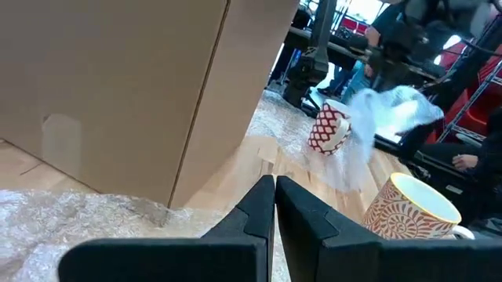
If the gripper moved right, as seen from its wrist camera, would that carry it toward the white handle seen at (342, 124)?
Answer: yes
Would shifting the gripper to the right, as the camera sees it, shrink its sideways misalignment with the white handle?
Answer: yes
